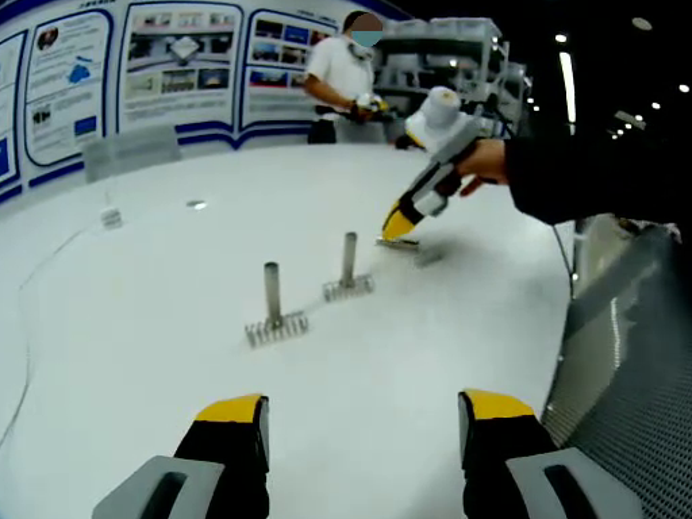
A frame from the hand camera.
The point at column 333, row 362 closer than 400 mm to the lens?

Yes.

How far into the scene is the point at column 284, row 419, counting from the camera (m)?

It's roughly 0.163 m from the lens.

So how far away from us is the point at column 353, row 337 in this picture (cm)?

Estimated at 23.8 cm.

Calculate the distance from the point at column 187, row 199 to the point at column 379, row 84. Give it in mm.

approx 2722 mm

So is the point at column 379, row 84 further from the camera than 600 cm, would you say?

No.

